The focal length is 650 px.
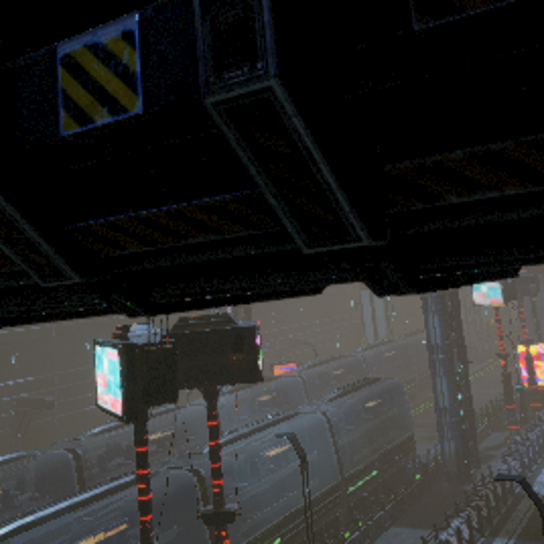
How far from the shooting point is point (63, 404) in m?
46.3

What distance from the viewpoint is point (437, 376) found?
3252 cm

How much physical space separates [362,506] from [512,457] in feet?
28.9

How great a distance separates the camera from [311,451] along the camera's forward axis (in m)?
28.6

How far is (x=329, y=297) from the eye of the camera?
78559 mm

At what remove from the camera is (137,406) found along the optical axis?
43.7ft

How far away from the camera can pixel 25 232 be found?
2.60 metres

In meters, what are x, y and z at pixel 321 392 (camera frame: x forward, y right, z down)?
(41.09, 3.15, 7.11)

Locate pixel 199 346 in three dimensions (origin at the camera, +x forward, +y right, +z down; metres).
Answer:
(16.17, -1.71, 1.67)

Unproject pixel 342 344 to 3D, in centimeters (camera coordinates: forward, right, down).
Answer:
(8001, 864, 816)

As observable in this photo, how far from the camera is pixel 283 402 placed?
3846cm

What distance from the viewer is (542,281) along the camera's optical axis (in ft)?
169

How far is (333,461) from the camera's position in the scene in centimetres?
2799
